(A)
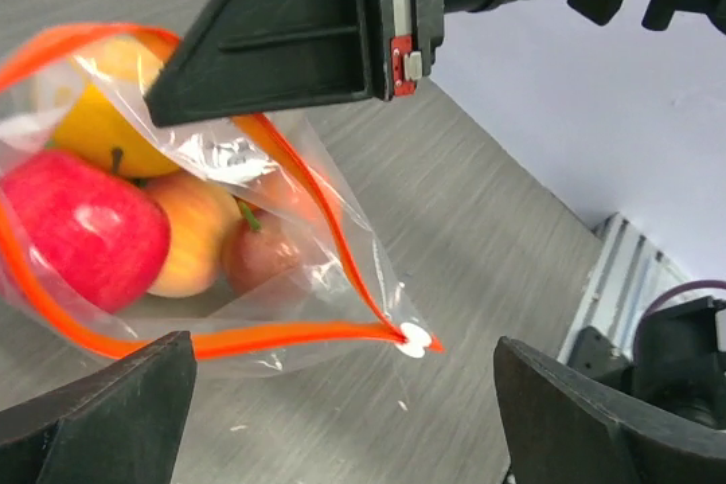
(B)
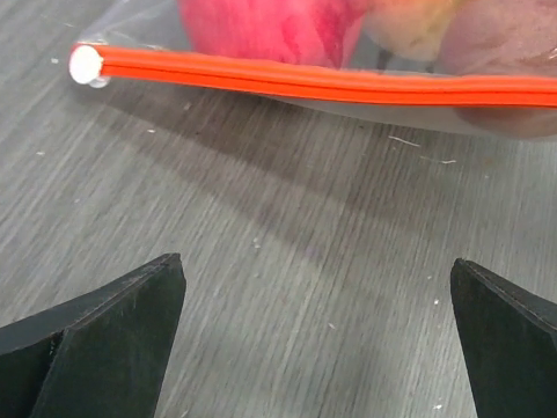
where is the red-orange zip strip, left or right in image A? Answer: left
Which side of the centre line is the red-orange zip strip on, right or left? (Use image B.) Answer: left
